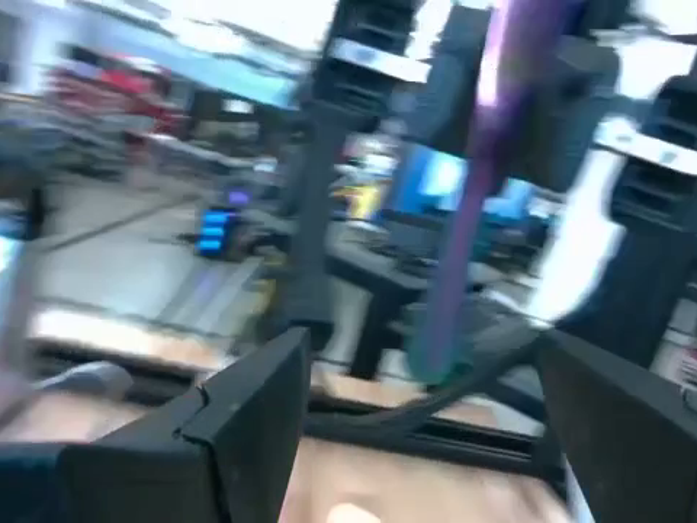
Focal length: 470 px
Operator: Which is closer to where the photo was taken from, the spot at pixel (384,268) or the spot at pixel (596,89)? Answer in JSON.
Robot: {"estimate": "spot at pixel (596,89)"}
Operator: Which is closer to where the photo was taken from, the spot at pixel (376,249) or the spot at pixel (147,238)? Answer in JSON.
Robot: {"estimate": "spot at pixel (376,249)"}
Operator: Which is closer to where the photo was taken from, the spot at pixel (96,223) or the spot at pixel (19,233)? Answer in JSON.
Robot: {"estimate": "spot at pixel (19,233)"}
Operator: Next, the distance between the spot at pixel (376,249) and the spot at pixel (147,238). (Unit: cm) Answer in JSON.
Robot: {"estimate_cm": 365.5}
